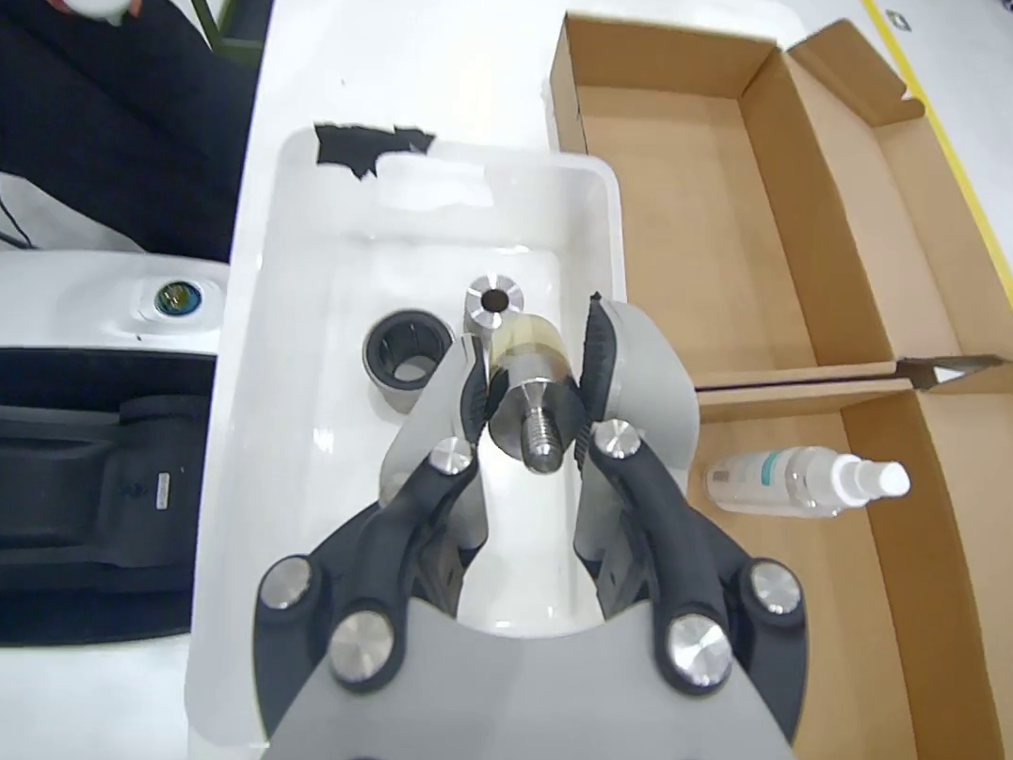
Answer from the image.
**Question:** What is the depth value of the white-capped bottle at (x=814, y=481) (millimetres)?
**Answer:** 233 millimetres.

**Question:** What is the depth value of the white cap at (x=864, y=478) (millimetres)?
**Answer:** 211 millimetres.

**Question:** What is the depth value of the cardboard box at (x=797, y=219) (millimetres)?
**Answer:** 398 millimetres.

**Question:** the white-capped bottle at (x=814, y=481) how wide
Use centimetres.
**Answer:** 3.8 centimetres.

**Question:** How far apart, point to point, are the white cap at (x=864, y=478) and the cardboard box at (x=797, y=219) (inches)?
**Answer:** 10.4 inches.

